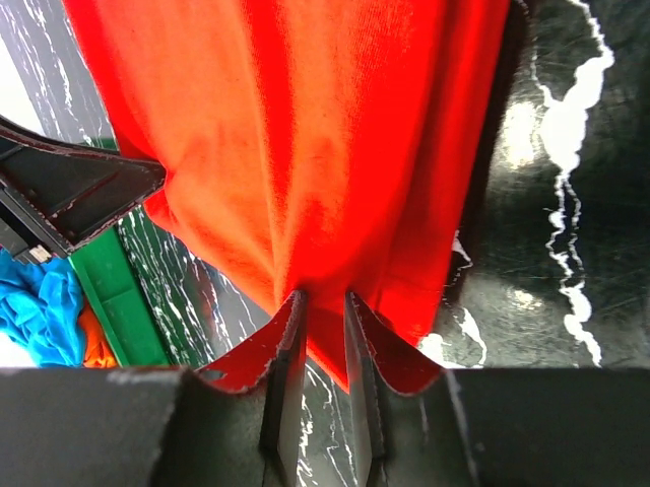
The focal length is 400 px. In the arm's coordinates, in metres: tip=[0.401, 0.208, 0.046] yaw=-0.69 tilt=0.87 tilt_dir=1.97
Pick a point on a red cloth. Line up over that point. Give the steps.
Red cloth: at (312, 126)
Going straight down, the gripper lands at: (330, 296)
Error right in the picture: about -0.016 m
Error up in the picture: about 0.059 m
Picture right, in the arm's axes = (cos(yaw), sin(yaw)) = (cos(-0.69), sin(-0.69)) = (0.771, -0.637)
Picture up, in the arm's axes = (-sin(yaw), cos(yaw)) = (0.637, 0.771)
Move = error right * picture right + error up * picture up = -0.016 * (0.771, -0.637) + 0.059 * (0.637, 0.771) = (0.025, 0.056) m
New position = tip + move = (0.401, 0.208) + (0.025, 0.056) = (0.426, 0.264) m
Distance to move = sqrt(0.025^2 + 0.056^2) = 0.061 m
Lined up to begin with (within 0.02 m)? 0.061 >= 0.02, so no
